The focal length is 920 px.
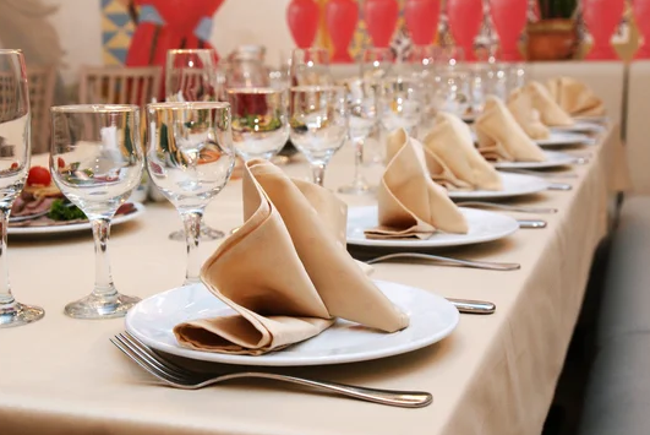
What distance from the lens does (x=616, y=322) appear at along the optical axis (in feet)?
5.52

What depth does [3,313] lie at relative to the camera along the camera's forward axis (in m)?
0.81

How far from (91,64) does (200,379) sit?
5775mm

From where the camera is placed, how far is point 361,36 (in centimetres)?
504

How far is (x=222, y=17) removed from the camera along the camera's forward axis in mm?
5920

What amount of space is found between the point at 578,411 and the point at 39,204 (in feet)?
4.65

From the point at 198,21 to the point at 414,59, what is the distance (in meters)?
2.19

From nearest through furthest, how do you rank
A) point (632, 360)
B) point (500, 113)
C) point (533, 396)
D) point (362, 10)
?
1. point (533, 396)
2. point (632, 360)
3. point (500, 113)
4. point (362, 10)

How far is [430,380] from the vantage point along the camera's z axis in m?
0.64

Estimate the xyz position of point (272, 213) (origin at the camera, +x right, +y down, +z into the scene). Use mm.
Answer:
(-41, -3, 715)

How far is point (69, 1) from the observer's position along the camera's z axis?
6.12 metres

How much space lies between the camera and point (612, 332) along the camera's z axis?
1.64 meters

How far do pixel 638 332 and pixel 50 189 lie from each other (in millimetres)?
991

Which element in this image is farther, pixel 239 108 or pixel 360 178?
pixel 360 178

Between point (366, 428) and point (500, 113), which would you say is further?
point (500, 113)

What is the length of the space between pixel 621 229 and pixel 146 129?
1.88 metres

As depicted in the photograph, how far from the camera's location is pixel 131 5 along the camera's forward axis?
6013mm

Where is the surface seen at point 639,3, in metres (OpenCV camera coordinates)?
(1.25, -0.85, 3.69)

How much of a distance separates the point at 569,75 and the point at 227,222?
8.39ft

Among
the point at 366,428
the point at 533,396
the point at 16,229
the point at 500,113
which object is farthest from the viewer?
the point at 500,113

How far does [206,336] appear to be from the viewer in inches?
26.8

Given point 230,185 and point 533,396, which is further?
point 230,185

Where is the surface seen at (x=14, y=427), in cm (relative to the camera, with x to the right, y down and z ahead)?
(-20, 14, 60)
